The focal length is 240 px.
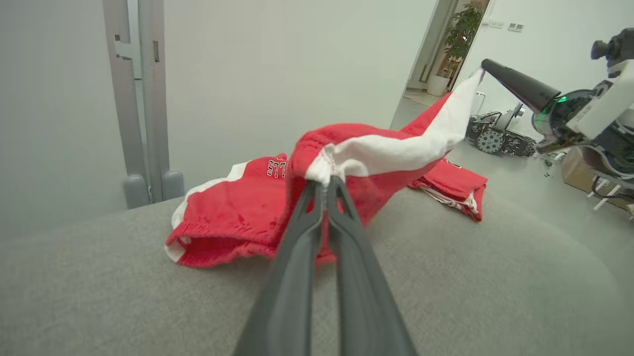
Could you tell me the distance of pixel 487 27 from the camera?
2888 mm

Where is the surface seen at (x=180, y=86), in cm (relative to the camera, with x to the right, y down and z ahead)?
(-26.7, -16.2, 46.3)

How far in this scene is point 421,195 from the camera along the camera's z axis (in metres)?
0.397

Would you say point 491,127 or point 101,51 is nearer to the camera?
point 101,51

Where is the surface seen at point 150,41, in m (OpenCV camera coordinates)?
(-0.285, -0.220, 0.401)

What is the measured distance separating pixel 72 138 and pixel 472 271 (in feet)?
2.064

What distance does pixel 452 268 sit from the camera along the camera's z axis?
26.1 centimetres

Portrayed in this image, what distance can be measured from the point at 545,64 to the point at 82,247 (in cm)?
391.0

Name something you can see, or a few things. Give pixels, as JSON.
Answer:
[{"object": "red jersey", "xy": [233, 212]}]

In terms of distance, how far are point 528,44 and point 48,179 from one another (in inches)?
157.02

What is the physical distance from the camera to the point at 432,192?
0.403m

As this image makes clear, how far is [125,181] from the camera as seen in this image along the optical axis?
483 mm

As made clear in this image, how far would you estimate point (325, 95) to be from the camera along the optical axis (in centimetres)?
74.5

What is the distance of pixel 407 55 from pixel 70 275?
109.3 cm

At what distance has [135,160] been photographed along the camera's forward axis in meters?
0.480

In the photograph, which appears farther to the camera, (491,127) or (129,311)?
(491,127)

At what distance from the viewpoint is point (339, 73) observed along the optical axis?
742 mm

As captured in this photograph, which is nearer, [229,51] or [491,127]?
[229,51]
